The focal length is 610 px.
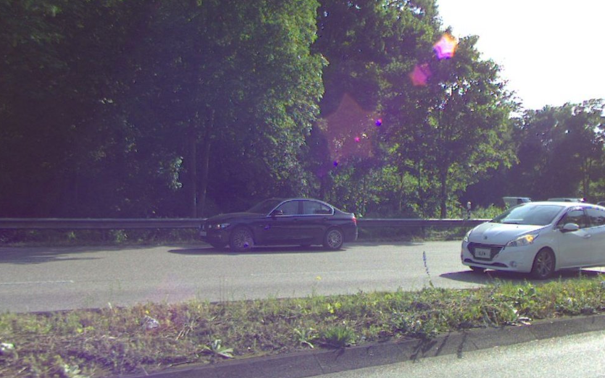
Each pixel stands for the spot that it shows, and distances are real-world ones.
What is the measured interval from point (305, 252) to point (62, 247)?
582 centimetres

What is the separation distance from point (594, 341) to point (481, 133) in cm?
2094

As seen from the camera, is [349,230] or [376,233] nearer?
[349,230]

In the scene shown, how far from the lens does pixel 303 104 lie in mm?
22558

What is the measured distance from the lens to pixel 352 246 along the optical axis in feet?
55.1

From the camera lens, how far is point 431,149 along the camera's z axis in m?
27.9

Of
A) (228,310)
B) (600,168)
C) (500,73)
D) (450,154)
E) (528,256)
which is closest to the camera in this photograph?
(228,310)

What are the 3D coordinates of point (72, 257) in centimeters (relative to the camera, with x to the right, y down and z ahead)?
(-466, 132, 1216)

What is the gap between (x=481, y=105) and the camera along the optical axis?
92.5 feet

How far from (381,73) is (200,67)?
1213cm

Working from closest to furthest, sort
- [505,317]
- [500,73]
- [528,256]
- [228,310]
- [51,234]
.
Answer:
[228,310], [505,317], [528,256], [51,234], [500,73]

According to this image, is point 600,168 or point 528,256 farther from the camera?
point 600,168

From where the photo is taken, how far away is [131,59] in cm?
1958

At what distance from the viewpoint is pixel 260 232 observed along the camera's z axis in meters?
16.0

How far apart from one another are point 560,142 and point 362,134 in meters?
49.2

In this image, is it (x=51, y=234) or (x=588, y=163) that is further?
(x=588, y=163)

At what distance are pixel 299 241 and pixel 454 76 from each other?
13665mm

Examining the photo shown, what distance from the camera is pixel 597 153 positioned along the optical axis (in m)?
73.5

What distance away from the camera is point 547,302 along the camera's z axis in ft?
26.2

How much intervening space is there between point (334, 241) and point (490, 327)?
11952mm

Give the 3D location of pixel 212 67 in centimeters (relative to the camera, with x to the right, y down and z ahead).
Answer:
(-296, -381, 1986)

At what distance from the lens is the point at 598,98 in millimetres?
74891

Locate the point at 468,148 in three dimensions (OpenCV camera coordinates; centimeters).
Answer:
(727, -172, 2700)
